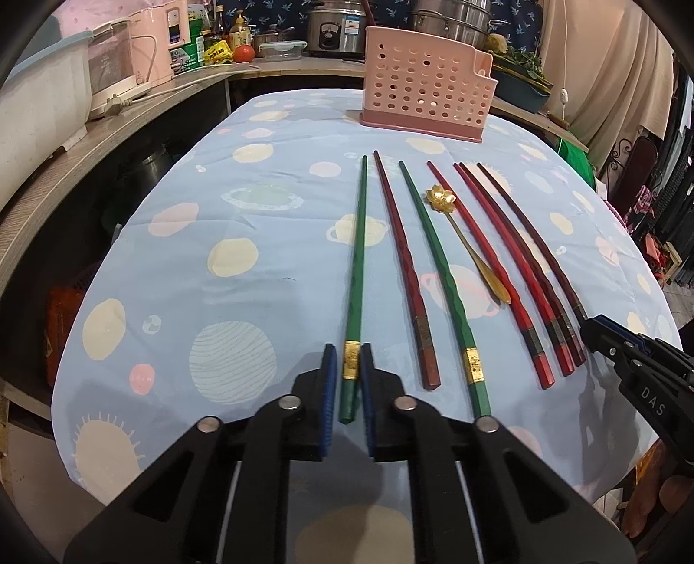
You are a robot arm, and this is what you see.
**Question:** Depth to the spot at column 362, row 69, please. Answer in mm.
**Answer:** The camera is 513 mm from the spot at column 362, row 69.

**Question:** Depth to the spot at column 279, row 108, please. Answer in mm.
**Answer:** The camera is 367 mm from the spot at column 279, row 108.

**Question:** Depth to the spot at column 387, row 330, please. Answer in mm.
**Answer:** The camera is 140 mm from the spot at column 387, row 330.

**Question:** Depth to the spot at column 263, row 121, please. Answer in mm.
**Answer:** The camera is 323 mm from the spot at column 263, row 121.

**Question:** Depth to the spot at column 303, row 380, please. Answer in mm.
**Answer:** The camera is 94 mm from the spot at column 303, row 380.

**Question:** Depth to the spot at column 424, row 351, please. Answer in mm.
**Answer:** The camera is 130 mm from the spot at column 424, row 351.

